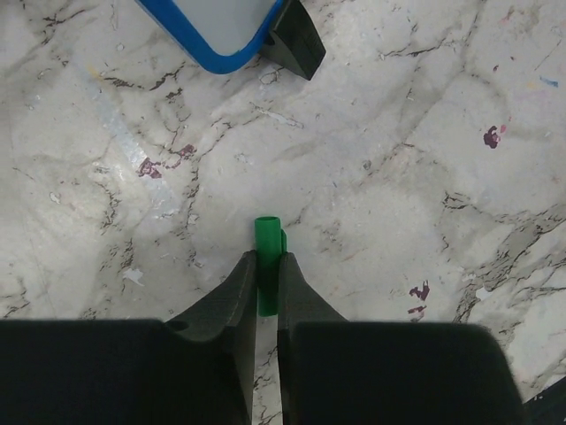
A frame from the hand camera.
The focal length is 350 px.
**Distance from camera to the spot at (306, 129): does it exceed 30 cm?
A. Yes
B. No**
B

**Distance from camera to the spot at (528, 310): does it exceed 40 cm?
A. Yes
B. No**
B

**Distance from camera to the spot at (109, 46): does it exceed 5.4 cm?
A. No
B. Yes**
B

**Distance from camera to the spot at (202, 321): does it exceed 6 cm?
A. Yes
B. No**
A

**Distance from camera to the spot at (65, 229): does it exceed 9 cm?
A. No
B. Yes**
B

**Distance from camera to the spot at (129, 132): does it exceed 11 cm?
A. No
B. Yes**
B

